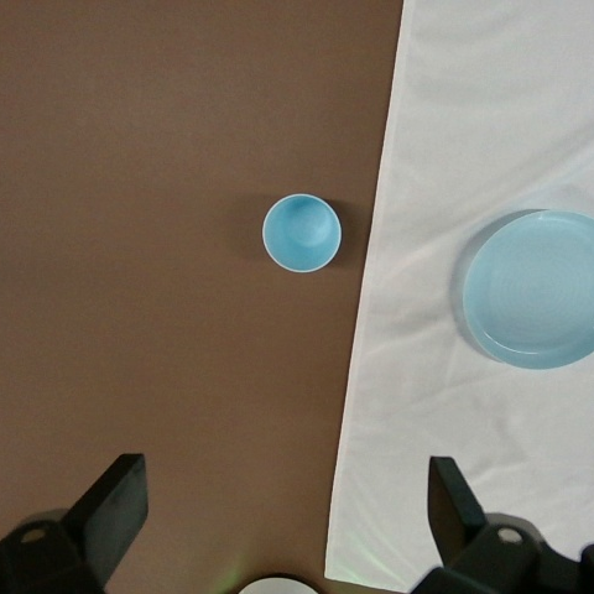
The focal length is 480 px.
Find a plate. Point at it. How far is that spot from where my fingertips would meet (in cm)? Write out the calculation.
Where the fingertips would meet: at (286, 483), depth ≈ 16.4 cm
Plate: at (548, 281), depth ≈ 54.4 cm
Ahead = object depth − fingertip depth = 54.4 − 16.4 = 38.0 cm
Right of the fingertips ≈ 27.4 cm
Down from the fingertips ≈ -8.6 cm
Straight-line distance = √(ahead² + right² + down²) = √(38.0² + 27.4² + (-8.6)²) = 47.6 cm
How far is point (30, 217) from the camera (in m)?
0.566
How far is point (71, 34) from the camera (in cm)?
50.8
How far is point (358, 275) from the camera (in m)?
0.563
